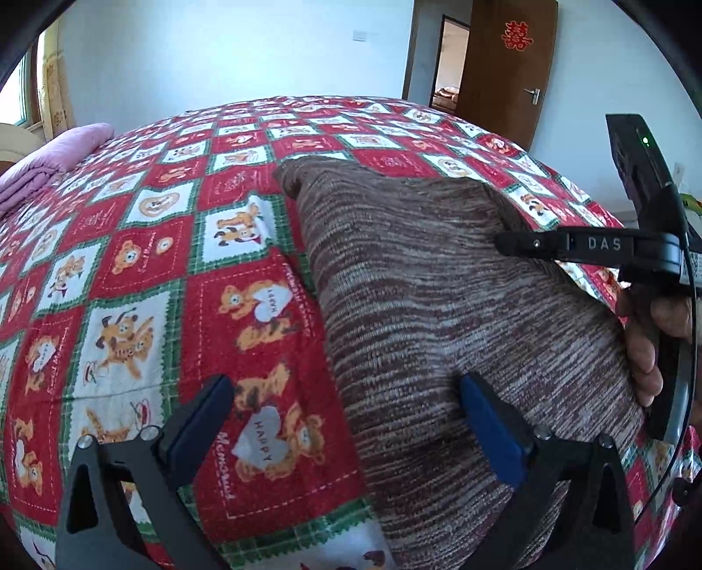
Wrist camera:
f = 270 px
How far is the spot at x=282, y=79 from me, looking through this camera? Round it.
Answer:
Maybe 137 cm.
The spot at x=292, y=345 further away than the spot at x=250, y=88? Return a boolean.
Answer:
false
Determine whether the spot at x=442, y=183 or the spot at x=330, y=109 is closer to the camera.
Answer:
The spot at x=442, y=183 is the nearer one.
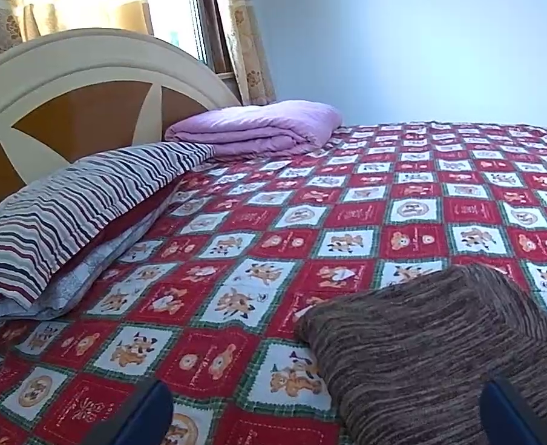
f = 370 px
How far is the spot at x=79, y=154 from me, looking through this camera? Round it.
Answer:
Maybe 96 cm.
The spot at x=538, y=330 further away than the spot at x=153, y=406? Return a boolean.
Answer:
true
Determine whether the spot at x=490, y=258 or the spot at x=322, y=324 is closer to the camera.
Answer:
The spot at x=322, y=324 is the nearer one.
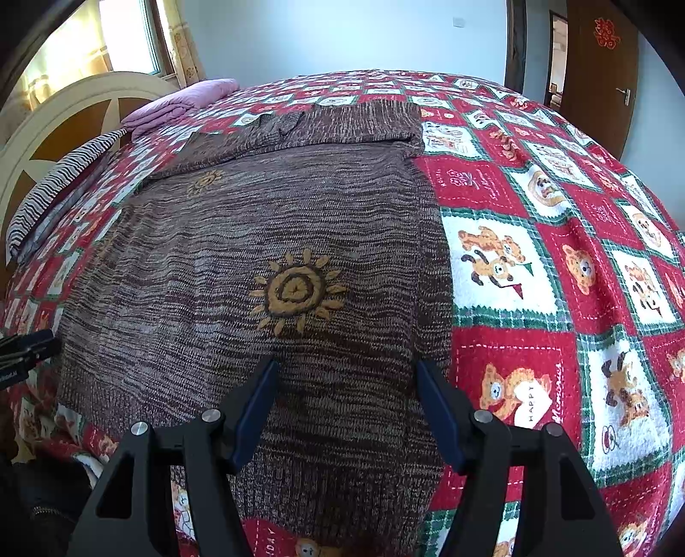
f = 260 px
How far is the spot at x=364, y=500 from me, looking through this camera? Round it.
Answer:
Maybe 9 cm.
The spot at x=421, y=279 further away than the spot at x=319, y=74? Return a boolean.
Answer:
false
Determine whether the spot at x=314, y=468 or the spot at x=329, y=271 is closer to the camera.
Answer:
The spot at x=314, y=468 is the nearer one.
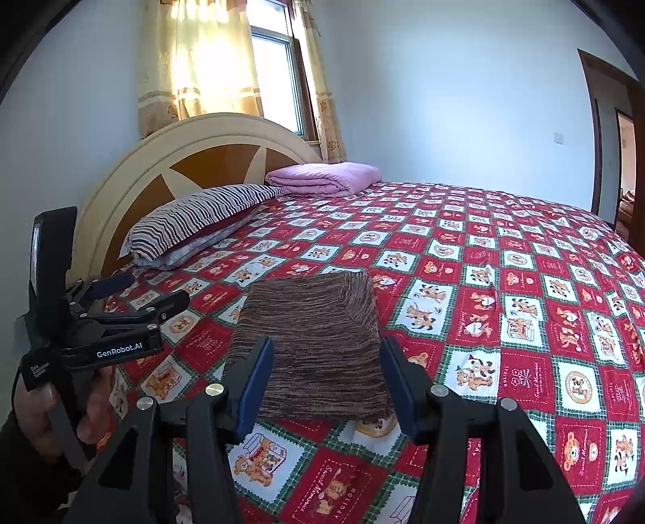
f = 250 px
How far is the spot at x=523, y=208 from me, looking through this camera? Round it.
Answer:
Maybe 79 cm.
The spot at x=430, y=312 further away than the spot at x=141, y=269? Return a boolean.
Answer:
false
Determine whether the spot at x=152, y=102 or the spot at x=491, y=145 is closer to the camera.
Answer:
The spot at x=152, y=102 is the nearer one.
